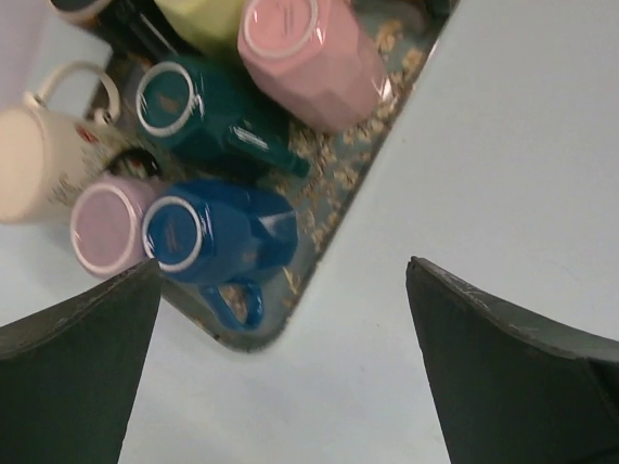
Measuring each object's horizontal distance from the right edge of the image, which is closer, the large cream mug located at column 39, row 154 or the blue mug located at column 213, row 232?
the blue mug
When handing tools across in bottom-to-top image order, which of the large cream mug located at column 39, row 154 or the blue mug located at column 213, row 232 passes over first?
the blue mug
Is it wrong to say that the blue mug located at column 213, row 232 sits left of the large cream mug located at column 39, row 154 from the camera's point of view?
yes
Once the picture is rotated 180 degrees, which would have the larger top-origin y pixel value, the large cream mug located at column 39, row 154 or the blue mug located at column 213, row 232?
the large cream mug
